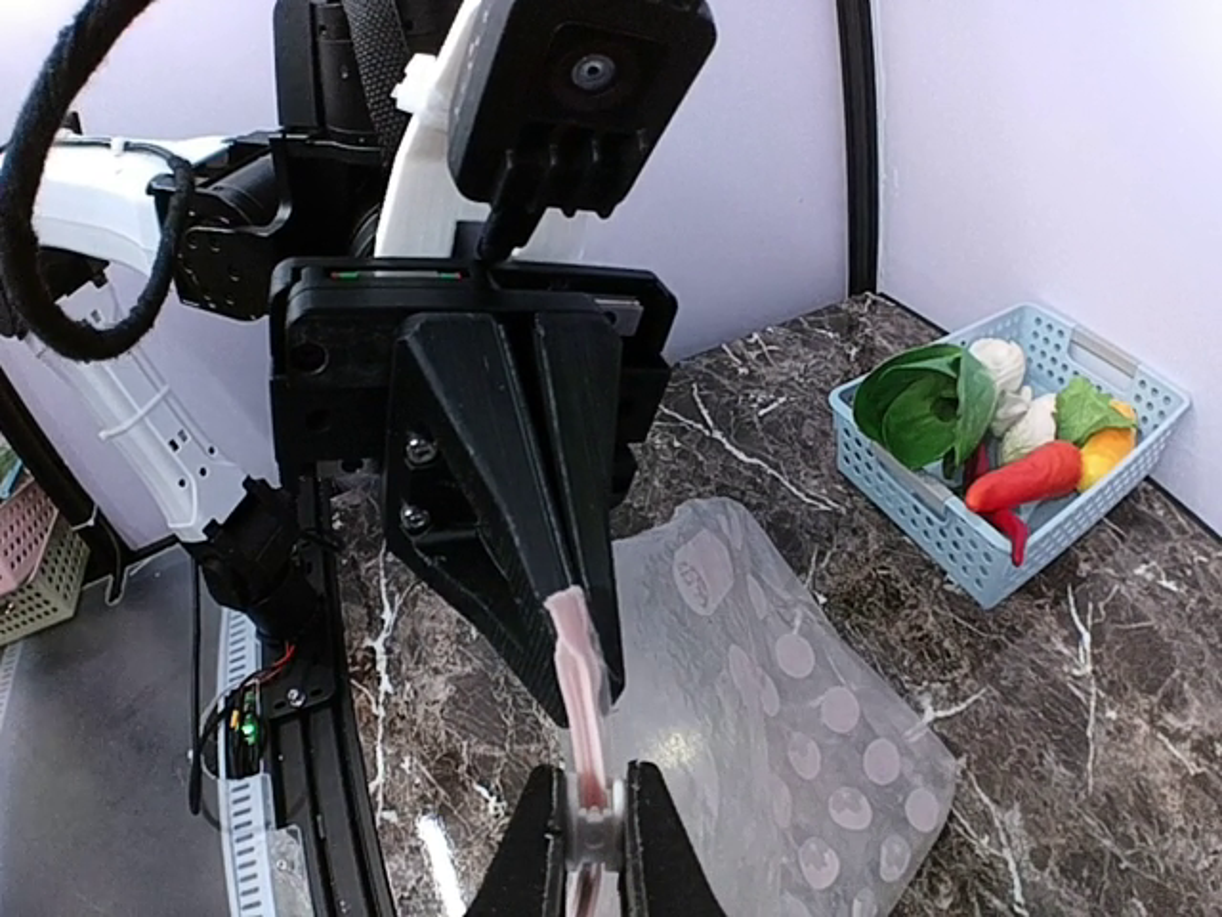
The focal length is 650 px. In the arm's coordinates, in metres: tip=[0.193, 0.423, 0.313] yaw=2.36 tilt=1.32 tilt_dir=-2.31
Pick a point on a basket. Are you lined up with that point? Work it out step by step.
Basket: pixel (919, 501)
Going straight down, the gripper lands at: (595, 791)
Gap right in the picture ~ 0.199 m
Gap up in the picture ~ 0.278 m
Picture right, in the arm's axes = (cos(yaw), sin(yaw)) = (cos(2.36), sin(2.36)) = (-0.710, 0.704)
Picture up, in the arm's axes = (-sin(yaw), cos(yaw)) = (-0.704, -0.710)
Move = gap right * picture right + gap up * picture up = 0.199 * (-0.710, 0.704) + 0.278 * (-0.704, -0.710) = (-0.337, -0.057) m
New position = tip + move = (0.193, 0.423) + (-0.337, -0.057) = (-0.144, 0.366) m
Distance to move = sqrt((-0.337)**2 + (-0.057)**2) = 0.342 m
Lined up (within 0.02 m)? 0.342 >= 0.02, so no
